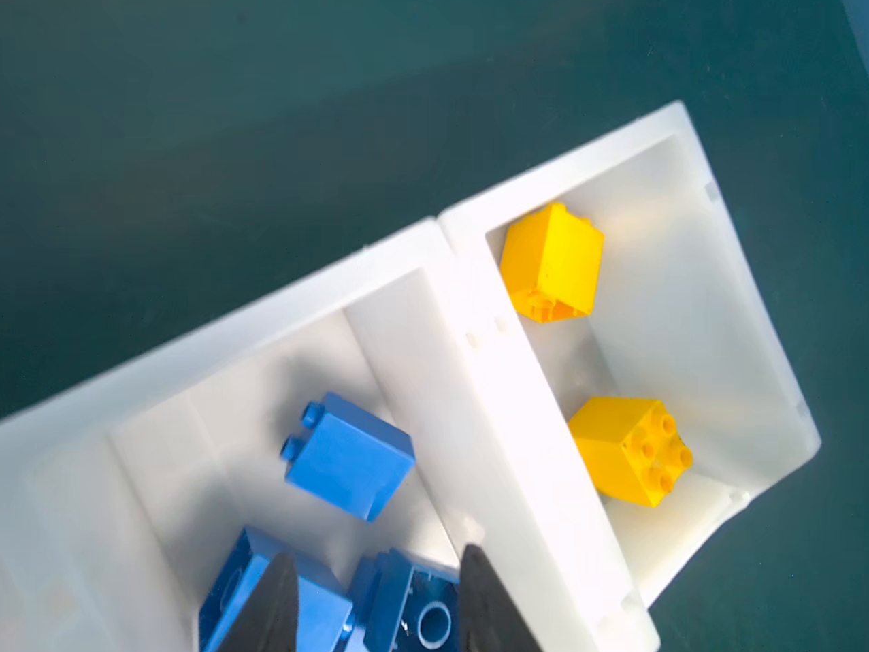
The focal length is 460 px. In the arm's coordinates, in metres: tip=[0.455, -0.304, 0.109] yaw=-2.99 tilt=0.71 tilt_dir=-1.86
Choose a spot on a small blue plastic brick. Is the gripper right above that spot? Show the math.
Small blue plastic brick: at (351, 463)
Going straight down, the gripper lands at: (301, 481)
Gap right in the picture: about 0.018 m
Gap up in the picture: about 0.005 m
Picture right, in the arm's axes = (cos(yaw), sin(yaw)) = (cos(-2.99), sin(-2.99)) = (-0.989, -0.151)
Picture up, in the arm's axes = (-sin(yaw), cos(yaw)) = (0.151, -0.989)
Move = gap right * picture right + gap up * picture up = 0.018 * (-0.989, -0.151) + 0.005 * (0.151, -0.989) = (-0.017, -0.008) m
Target = tip + move = (0.455, -0.304) + (-0.017, -0.008) = (0.438, -0.312) m
Length of the move = sqrt((-0.017)^2 + (-0.008)^2) = 0.019 m
Lined up (within 0.02 m)? 0.019 < 0.02, so yes
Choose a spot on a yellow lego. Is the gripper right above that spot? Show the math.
Yellow lego: at (637, 454)
Going straight down, the gripper lands at: (301, 481)
Gap right in the picture: about 0.141 m
Gap up in the picture: about 0.004 m
Picture right, in the arm's axes = (cos(yaw), sin(yaw)) = (cos(-2.99), sin(-2.99)) = (-0.989, -0.151)
Picture up, in the arm's axes = (-sin(yaw), cos(yaw)) = (0.151, -0.989)
Move = gap right * picture right + gap up * picture up = 0.141 * (-0.989, -0.151) + 0.004 * (0.151, -0.989) = (-0.139, -0.025) m
Target = tip + move = (0.455, -0.304) + (-0.139, -0.025) = (0.316, -0.329) m
Length of the move = sqrt((-0.139)^2 + (-0.025)^2) = 0.141 m
Lined up (within 0.02 m)? 0.141 >= 0.02, so no
